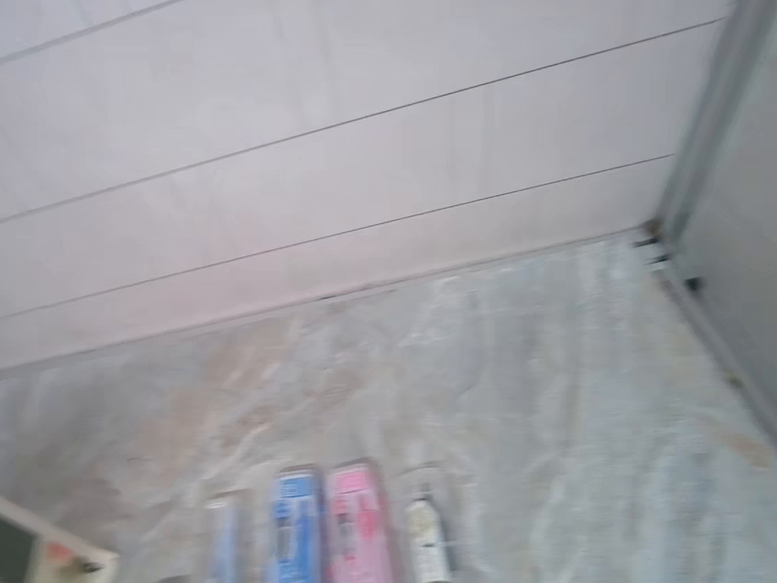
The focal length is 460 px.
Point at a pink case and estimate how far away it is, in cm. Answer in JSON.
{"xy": [357, 518], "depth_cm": 41.1}
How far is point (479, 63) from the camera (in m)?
0.42
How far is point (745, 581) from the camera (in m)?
0.33
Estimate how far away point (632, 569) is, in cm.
35.2
